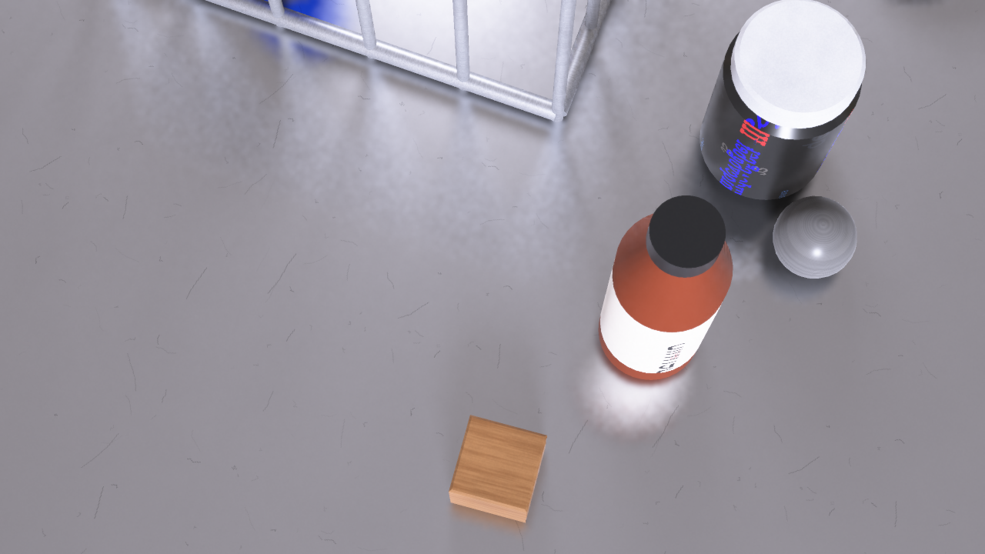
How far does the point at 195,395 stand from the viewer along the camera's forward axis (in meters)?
0.73

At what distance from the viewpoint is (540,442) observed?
0.69 metres

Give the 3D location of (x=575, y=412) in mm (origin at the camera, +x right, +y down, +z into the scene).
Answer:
(40, 65, 731)

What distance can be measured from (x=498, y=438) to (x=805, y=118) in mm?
197

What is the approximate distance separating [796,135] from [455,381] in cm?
19.9

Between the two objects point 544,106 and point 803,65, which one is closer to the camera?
point 803,65

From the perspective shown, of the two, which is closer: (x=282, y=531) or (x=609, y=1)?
(x=282, y=531)

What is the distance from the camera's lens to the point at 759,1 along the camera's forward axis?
792mm

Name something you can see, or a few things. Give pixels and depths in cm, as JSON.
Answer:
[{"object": "ball", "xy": [815, 237], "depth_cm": 71.5}, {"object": "jar", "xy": [782, 98], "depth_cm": 66.2}]

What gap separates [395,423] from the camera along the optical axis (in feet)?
2.39

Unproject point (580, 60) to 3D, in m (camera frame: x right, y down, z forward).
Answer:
(0.045, -0.110, 0.771)

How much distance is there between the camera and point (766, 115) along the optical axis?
0.67 meters

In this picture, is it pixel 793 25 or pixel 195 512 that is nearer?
pixel 793 25

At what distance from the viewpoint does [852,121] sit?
0.77m

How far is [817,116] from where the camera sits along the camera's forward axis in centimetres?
66.1

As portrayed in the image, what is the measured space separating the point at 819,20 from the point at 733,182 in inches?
4.06

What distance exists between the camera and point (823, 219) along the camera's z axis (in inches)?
28.20

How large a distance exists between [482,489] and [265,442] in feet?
0.37
